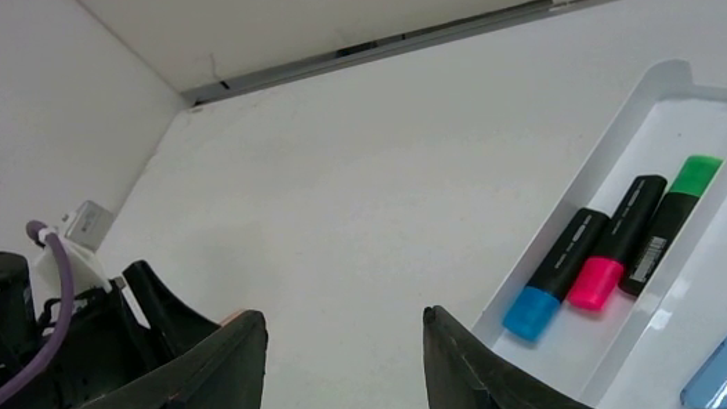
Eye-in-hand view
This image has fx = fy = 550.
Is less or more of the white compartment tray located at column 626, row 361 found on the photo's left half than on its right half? Less.
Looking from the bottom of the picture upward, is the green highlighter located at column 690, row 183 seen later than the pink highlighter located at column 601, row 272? Yes.
